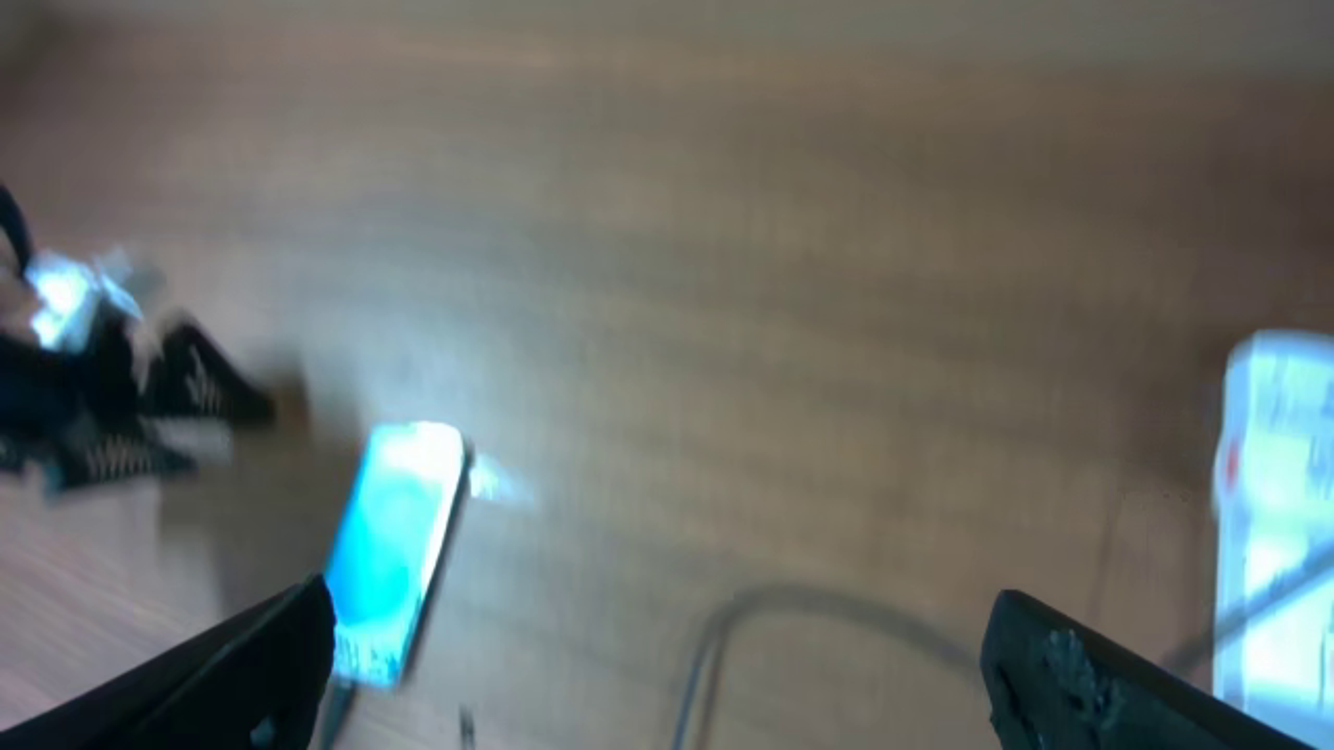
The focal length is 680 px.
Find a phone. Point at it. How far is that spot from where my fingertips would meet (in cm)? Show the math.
Where the fingertips would meet: pixel (659, 621), depth ~ 9.5 cm
Phone: pixel (413, 465), depth ~ 43.1 cm
Ahead = object depth - fingertip depth = 43.1 - 9.5 = 33.6 cm
Right of the fingertips ~ -15.8 cm
Down from the fingertips ~ 2.4 cm
Straight-line distance = sqrt(ahead**2 + right**2 + down**2) = sqrt(33.6**2 + (-15.8)**2 + 2.4**2) = 37.2 cm
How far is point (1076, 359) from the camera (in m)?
0.386
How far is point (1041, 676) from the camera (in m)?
0.081
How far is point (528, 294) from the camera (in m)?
0.476
